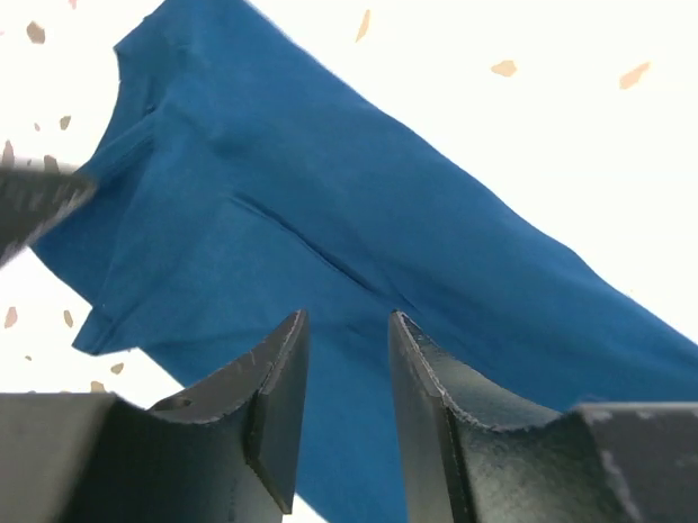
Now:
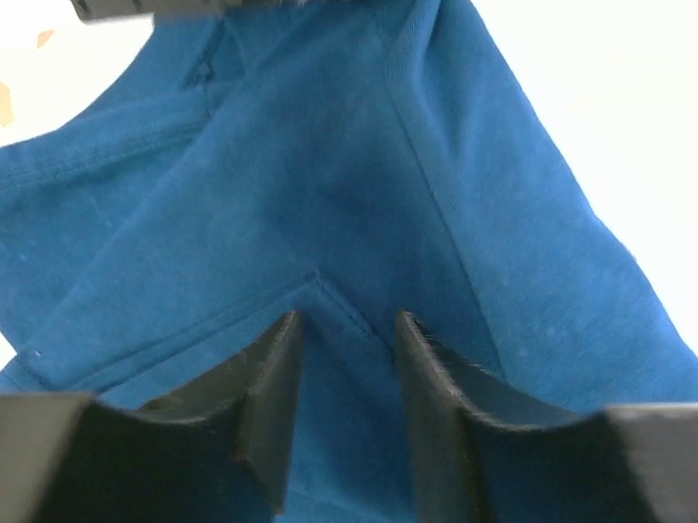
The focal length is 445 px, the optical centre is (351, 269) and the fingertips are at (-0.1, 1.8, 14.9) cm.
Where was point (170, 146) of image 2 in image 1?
[143, 156]
